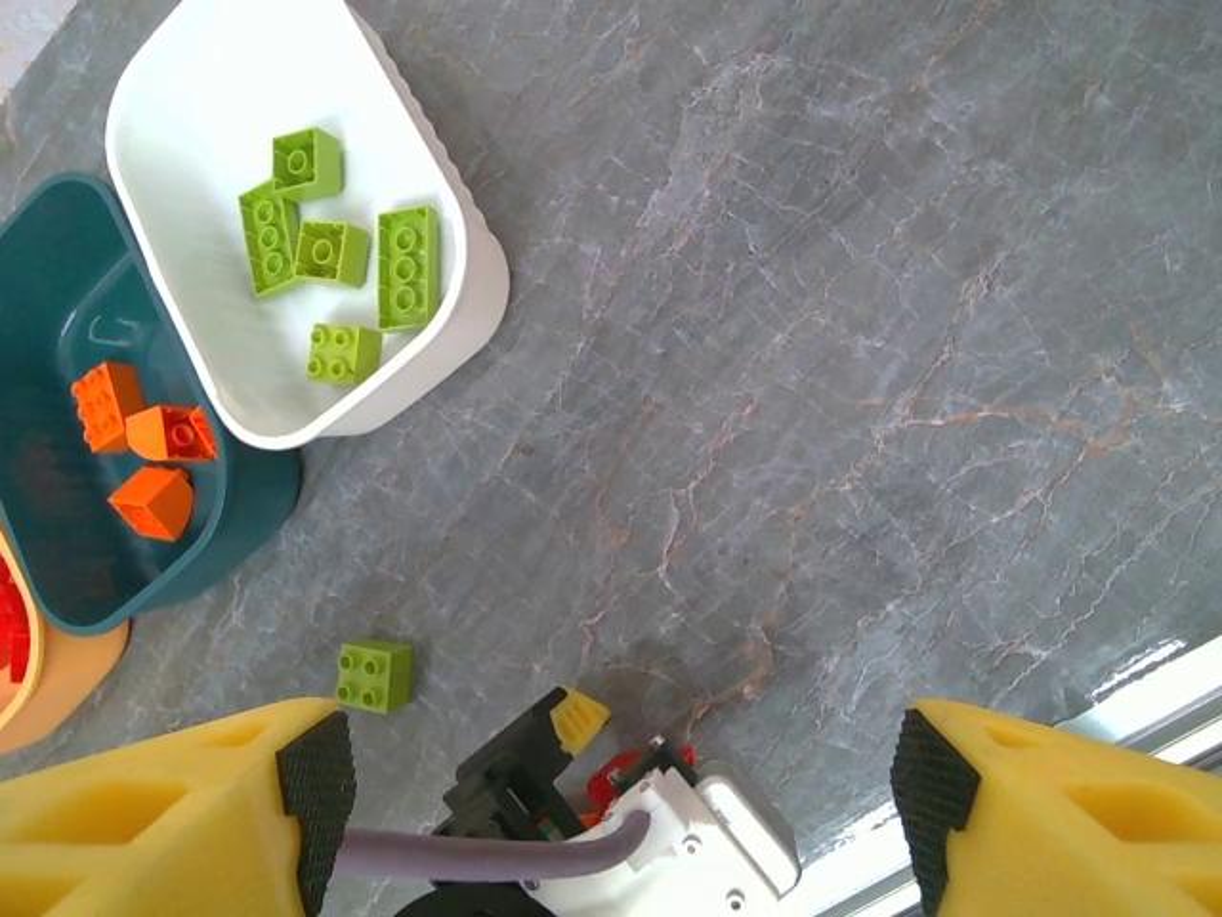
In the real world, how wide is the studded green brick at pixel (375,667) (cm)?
Approx. 3.7 cm.
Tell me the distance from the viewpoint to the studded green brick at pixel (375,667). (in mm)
Approx. 377 mm.
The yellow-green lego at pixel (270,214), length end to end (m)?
Approx. 0.063 m.
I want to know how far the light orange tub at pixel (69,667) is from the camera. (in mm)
Approx. 427 mm.
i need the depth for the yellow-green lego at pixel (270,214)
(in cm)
Approx. 42.4 cm.
